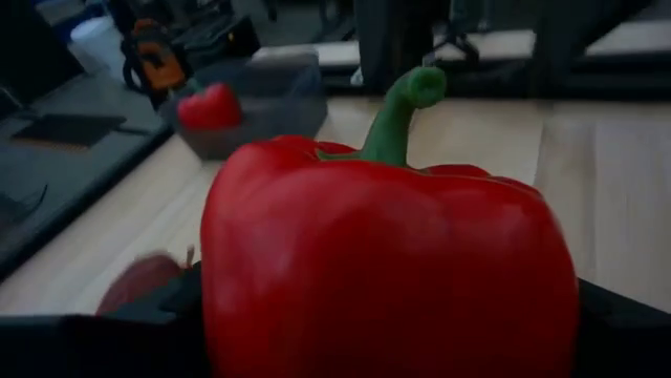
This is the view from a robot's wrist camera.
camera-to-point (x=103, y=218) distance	44cm
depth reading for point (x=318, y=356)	5cm
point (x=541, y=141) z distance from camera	34cm
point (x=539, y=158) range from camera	32cm
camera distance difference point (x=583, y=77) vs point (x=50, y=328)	33cm
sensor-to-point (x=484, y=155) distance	34cm
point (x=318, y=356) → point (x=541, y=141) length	36cm
